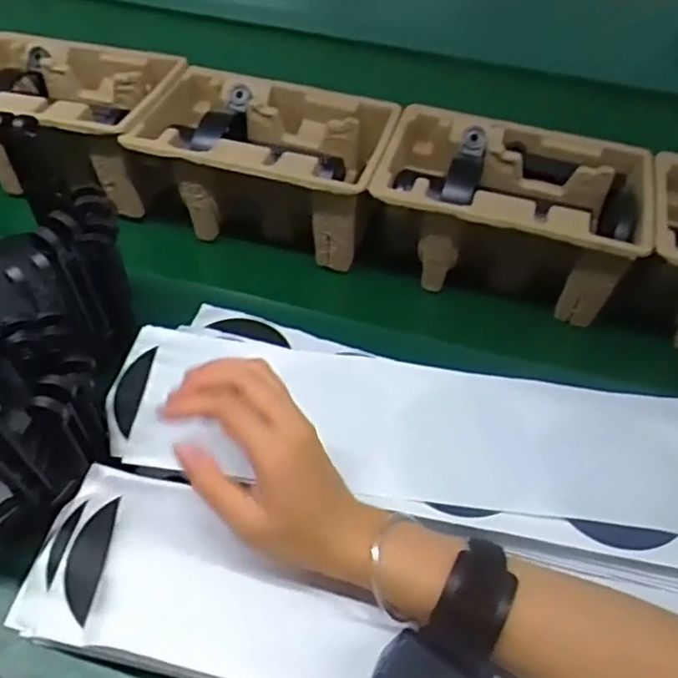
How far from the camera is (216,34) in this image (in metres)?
1.786

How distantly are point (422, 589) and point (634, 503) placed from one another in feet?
0.509

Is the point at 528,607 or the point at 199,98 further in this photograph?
the point at 199,98

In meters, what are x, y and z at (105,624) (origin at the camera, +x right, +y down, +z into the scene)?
(-0.136, 0.167, 0.376)

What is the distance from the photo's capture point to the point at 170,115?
25.20 inches

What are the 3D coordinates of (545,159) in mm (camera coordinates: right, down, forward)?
(188, -163, 583)

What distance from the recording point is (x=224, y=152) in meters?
0.551

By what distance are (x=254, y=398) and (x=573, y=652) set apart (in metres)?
0.220

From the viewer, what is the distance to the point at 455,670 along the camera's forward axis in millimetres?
330

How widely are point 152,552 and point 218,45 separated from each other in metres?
1.717

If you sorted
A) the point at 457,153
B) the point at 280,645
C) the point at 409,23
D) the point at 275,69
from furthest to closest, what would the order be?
the point at 275,69 > the point at 409,23 > the point at 457,153 > the point at 280,645

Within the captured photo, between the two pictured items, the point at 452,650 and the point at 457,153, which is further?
the point at 457,153

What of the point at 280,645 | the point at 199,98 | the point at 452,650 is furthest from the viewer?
the point at 199,98

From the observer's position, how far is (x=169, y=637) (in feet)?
1.248

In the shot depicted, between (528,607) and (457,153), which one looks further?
(457,153)

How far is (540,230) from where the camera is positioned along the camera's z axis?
502 millimetres

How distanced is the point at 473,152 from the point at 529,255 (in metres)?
0.110

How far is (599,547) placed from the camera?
400 millimetres

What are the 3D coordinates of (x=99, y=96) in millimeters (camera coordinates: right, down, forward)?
(-244, -248, 656)

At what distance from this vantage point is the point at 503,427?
16.82 inches

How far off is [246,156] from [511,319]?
0.288m

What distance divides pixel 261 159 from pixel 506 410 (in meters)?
0.294

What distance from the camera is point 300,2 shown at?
1.642 m
